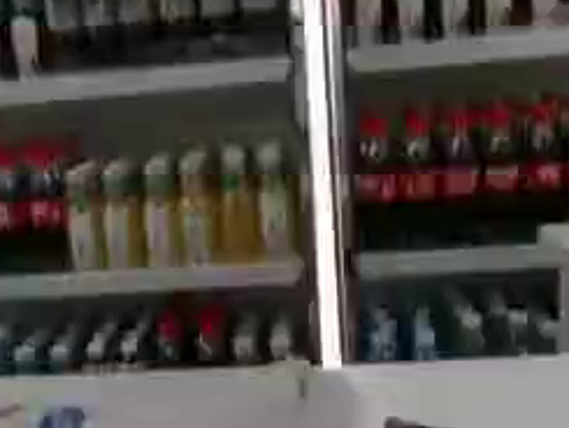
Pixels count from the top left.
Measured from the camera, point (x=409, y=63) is 1.4 metres away.
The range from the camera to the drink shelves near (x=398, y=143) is 1.4 metres.
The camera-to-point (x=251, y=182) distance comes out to 1.4 metres.
